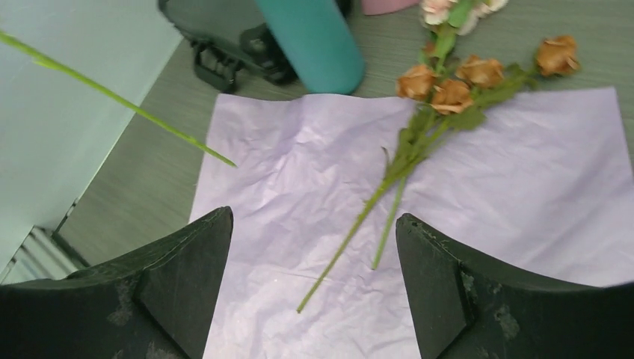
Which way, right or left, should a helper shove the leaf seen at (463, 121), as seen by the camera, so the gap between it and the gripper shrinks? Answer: left
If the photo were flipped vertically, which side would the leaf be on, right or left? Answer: right
